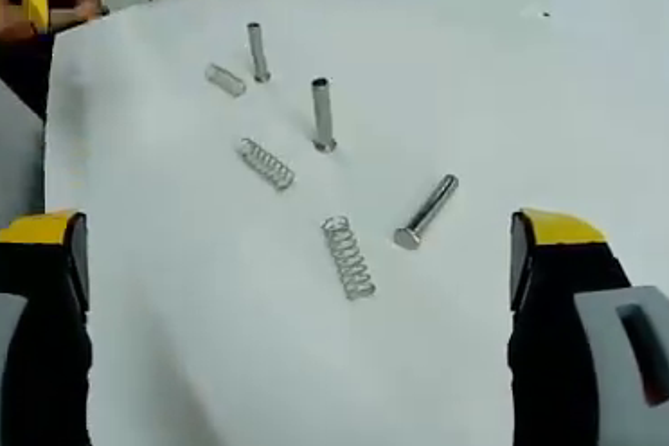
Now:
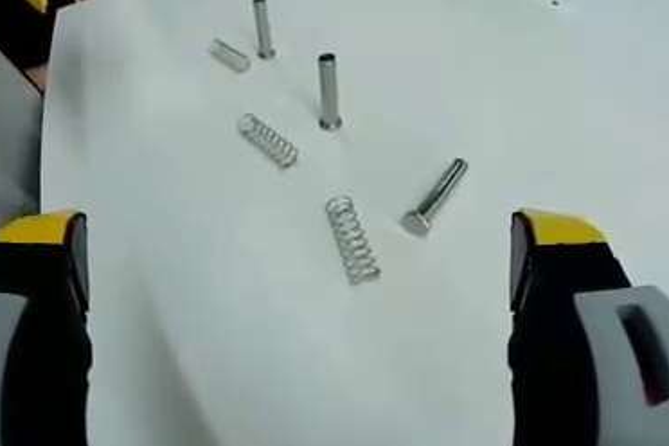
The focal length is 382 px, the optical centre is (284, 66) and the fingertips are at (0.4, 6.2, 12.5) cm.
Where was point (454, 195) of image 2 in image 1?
[445, 210]
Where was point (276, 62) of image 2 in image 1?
[271, 85]
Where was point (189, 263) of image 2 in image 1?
[190, 281]
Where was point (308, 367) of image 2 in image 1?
[306, 378]
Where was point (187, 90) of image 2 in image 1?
[186, 115]
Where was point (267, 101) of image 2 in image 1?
[263, 124]
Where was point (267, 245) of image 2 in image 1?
[265, 264]
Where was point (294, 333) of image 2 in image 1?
[292, 346]
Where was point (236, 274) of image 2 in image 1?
[235, 291]
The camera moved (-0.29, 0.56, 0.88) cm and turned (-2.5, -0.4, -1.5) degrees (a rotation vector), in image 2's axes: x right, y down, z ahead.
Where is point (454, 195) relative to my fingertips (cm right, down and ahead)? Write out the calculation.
In image 1: (445, 210)
Lens distortion: too large to triangulate
Estimated depth ~ 20.7 cm
Right of the camera ~ 10.4 cm
Down from the camera ~ 7.9 cm
Offset = (right, down, depth) - fingertips = (10.4, 7.9, 20.7) - (0.4, 6.2, 12.5) = (10.0, 1.7, 8.2) cm
Between the fingers? no
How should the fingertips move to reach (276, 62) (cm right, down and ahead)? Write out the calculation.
In image 1: (271, 85)
Lens distortion: small
With the camera's turn undone = (271, 85) rotated by (2.5, 0.4, 1.5) degrees = (273, 68)
Shift in y = 68 - 62 = 6 px, too small to triangulate
Estimated depth ~ 36.8 cm
Right of the camera = (x - centre x) * depth / focal length = (276 - 284) * 36.8 / 382 = -0.8 cm
Down from the camera = (y - centre y) * depth / focal length = (62 - 66) * 36.8 / 382 = -0.4 cm
Offset = (right, down, depth) - fingertips = (-0.8, -0.4, 36.8) - (0.4, 6.2, 12.5) = (-1.2, -6.6, 24.3) cm
Between the fingers? no
